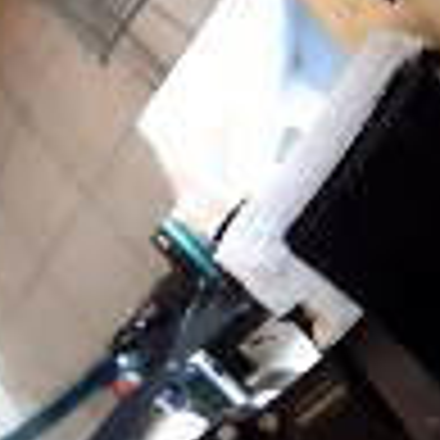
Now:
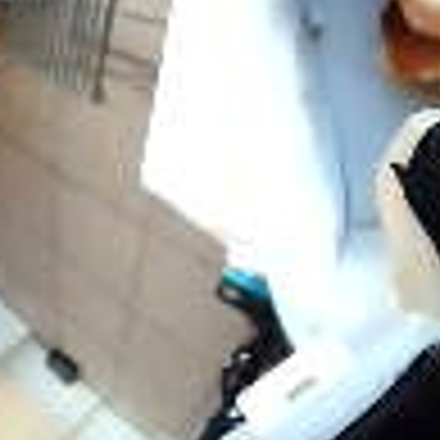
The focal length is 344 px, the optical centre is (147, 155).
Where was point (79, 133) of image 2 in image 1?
[63, 89]
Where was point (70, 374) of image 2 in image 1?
out of view
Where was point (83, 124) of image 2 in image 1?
[72, 83]
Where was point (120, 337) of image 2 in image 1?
[20, 290]
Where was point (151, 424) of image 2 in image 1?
[19, 384]
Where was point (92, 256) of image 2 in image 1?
[26, 204]
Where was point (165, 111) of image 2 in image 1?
[179, 78]
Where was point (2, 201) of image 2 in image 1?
out of view
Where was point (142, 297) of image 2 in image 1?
[58, 257]
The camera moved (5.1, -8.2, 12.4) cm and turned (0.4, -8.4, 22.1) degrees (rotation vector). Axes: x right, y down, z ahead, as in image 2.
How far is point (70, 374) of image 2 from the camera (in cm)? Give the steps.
Same point in image 1: out of view, so can't triangulate
Estimated depth ≈ 264.3 cm
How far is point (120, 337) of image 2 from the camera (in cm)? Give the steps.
Same point in image 1: (20, 290)
Lens distortion: too large to triangulate
Estimated depth ≈ 210.8 cm
